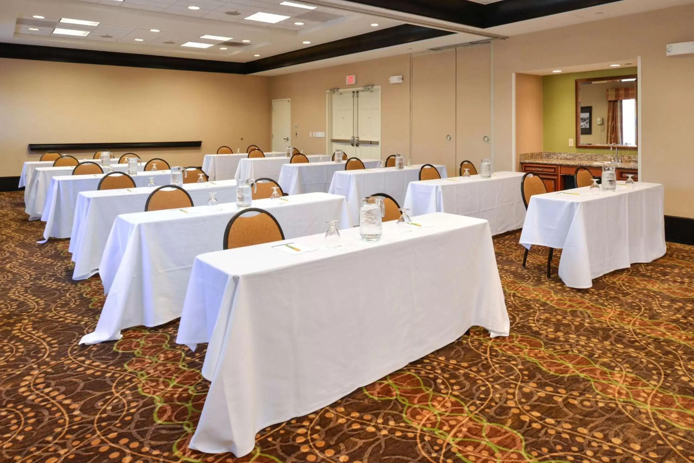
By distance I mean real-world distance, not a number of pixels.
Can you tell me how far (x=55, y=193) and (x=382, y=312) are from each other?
5.42 meters

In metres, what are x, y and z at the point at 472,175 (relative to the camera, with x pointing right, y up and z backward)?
(1.76, 0.78, -7.68)

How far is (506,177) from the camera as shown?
7449 mm

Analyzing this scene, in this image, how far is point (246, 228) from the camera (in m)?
3.60

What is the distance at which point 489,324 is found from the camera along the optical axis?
3.86 m

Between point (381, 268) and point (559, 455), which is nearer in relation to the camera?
point (559, 455)

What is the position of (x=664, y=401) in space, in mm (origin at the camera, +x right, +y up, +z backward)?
(1718, -923, -2957)

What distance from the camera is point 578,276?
4.96 meters

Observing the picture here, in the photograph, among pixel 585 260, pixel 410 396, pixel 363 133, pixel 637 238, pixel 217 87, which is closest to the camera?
pixel 410 396

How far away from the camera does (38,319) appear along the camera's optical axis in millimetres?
4301

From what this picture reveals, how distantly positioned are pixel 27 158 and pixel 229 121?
17.5ft

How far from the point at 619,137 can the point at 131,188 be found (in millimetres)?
7338

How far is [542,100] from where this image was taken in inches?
388

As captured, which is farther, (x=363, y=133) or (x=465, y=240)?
(x=363, y=133)

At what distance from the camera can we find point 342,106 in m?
13.6

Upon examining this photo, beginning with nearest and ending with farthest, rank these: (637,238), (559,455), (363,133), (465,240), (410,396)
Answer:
1. (559,455)
2. (410,396)
3. (465,240)
4. (637,238)
5. (363,133)

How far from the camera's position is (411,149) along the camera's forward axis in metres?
11.6

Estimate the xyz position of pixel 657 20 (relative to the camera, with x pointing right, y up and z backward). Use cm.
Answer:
(413, 282, -727)

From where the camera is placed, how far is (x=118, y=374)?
334 cm

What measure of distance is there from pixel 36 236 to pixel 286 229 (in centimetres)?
456

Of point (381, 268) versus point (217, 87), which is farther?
point (217, 87)

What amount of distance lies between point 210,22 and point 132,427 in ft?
28.0

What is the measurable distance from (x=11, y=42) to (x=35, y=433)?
12545 millimetres
